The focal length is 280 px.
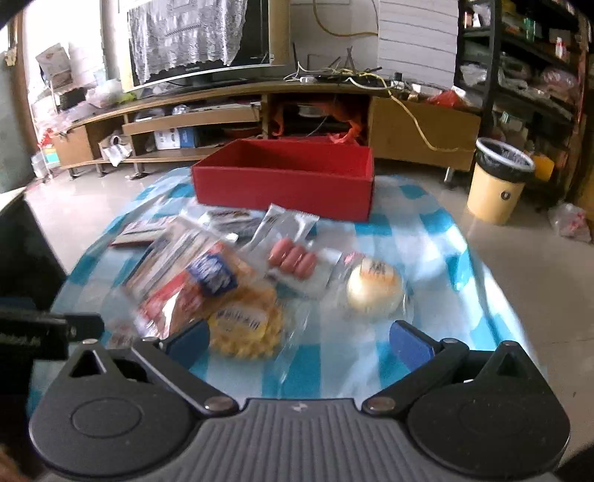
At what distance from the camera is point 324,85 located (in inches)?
33.63

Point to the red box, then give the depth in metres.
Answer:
(282,189), 0.393 metres

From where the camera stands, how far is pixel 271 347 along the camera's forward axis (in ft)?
0.80

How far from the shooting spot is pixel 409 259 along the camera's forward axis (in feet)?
1.11

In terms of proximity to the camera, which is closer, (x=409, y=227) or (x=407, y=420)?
(x=407, y=420)

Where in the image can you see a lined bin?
(499, 180)

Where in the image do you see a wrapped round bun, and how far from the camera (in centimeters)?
(375, 284), 26.2 centimeters

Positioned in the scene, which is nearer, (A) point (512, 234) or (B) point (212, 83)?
(A) point (512, 234)

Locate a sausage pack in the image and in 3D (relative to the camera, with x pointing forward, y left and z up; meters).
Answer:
[295, 256], at (0.313, 0.005, 0.003)

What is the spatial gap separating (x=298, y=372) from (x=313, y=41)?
1.37 meters

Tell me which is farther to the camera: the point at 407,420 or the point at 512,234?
the point at 512,234

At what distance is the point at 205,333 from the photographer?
0.395 ft

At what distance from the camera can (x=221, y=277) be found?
9.70 inches

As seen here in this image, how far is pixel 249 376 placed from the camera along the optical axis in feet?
0.78

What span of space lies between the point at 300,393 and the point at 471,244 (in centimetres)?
80.1

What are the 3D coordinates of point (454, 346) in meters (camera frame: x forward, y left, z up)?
(0.082, -0.054, -0.030)

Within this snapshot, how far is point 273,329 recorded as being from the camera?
251 millimetres

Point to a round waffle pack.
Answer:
(245, 324)

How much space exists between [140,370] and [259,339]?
172 millimetres

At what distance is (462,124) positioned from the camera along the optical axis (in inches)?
31.12

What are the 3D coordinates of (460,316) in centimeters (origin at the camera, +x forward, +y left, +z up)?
(26.9, -18.0, -6.4)

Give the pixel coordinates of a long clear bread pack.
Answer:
(193, 274)

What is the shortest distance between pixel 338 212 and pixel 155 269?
0.851 feet
